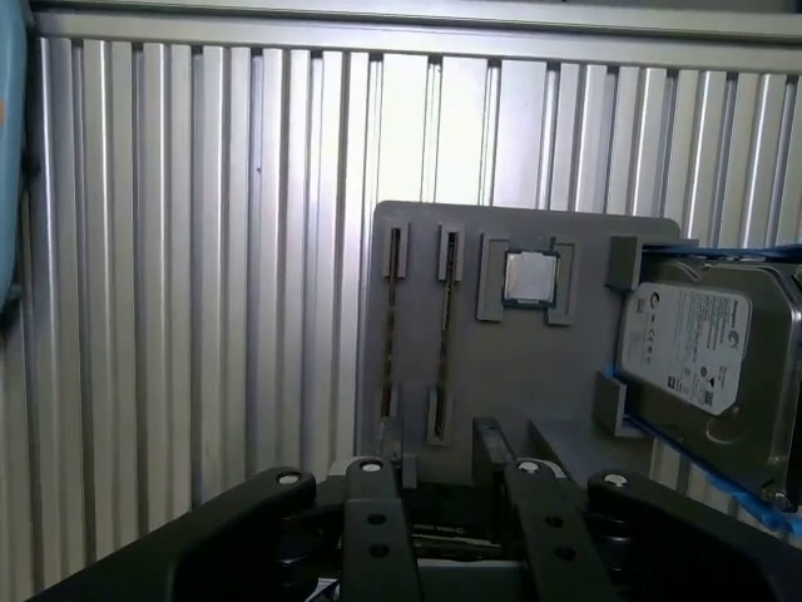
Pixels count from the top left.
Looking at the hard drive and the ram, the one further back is the ram.
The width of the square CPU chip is 3.2cm.
